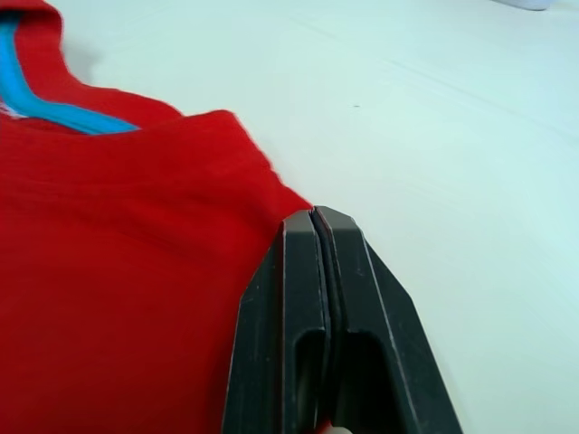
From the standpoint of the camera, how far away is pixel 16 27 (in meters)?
0.16

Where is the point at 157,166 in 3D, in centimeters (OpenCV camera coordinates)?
(-4.1, -1.5, 10.8)

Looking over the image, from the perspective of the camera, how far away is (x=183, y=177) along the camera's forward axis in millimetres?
106

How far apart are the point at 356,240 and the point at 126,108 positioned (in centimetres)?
11.0

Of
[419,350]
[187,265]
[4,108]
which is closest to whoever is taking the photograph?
[419,350]

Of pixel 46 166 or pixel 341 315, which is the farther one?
pixel 46 166

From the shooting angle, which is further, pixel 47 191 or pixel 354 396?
pixel 47 191

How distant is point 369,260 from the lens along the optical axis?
0.07 metres

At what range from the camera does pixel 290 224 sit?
78 millimetres

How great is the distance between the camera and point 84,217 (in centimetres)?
10.1

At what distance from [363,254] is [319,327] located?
0.71 inches

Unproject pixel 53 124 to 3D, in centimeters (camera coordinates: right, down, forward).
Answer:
(-8.6, -3.3, 12.8)

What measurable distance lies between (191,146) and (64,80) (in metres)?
0.08

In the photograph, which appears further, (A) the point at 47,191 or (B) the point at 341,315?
(A) the point at 47,191

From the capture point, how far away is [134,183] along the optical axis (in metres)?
0.11

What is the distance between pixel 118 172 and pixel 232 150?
3.6 cm

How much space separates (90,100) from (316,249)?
11.9 cm

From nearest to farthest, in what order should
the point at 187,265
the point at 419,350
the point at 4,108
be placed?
1. the point at 419,350
2. the point at 187,265
3. the point at 4,108

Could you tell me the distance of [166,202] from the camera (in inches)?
4.02

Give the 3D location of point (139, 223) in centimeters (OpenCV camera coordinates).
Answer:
(-4.2, 0.3, 9.9)

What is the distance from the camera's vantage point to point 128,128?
12.3cm

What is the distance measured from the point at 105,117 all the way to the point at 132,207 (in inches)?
1.90

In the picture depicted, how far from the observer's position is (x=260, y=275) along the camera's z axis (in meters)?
0.07
